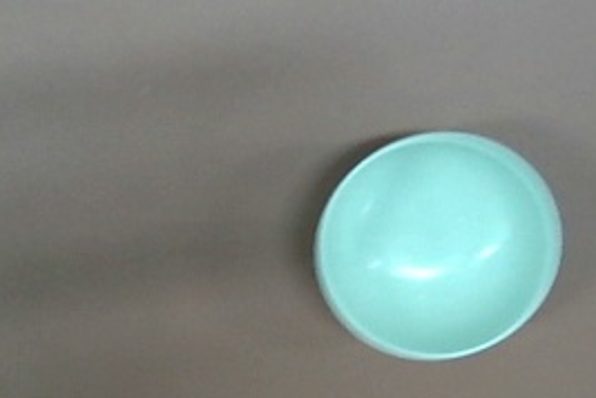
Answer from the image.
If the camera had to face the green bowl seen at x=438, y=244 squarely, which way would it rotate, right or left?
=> right
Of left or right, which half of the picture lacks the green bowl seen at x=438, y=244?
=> left
